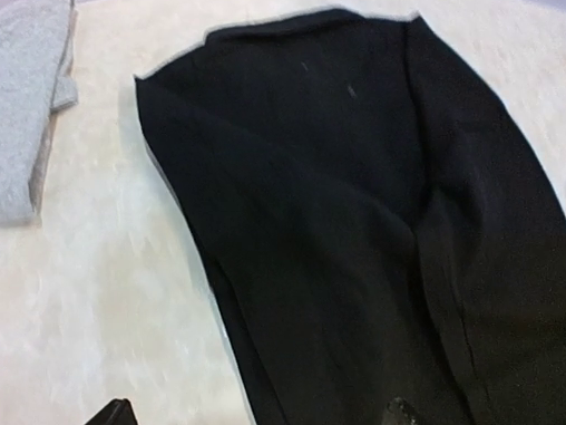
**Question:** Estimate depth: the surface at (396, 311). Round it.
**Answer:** Looks like 22 cm.

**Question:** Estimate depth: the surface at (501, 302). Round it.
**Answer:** Looks like 23 cm.

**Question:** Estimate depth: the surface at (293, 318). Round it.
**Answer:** Looks like 22 cm.

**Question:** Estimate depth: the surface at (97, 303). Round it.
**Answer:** Looks like 22 cm.

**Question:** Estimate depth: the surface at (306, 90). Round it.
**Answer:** Looks like 29 cm.

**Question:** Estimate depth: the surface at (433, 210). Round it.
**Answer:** Looks like 24 cm.

